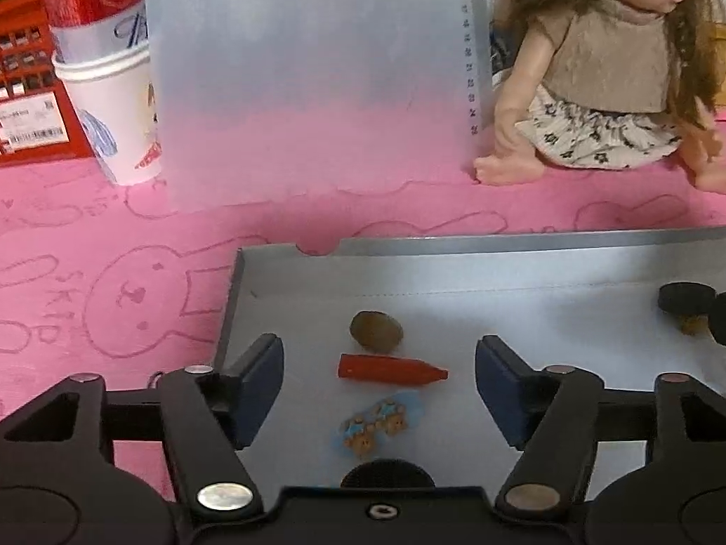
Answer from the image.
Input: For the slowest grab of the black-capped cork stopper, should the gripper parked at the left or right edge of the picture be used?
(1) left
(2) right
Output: 1
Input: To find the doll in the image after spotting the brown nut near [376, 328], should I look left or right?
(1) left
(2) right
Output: 2
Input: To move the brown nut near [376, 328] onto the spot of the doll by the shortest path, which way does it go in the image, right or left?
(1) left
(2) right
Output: 2
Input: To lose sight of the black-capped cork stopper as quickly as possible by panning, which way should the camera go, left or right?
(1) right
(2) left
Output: 2
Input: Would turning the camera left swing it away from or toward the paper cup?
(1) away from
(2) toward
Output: 2
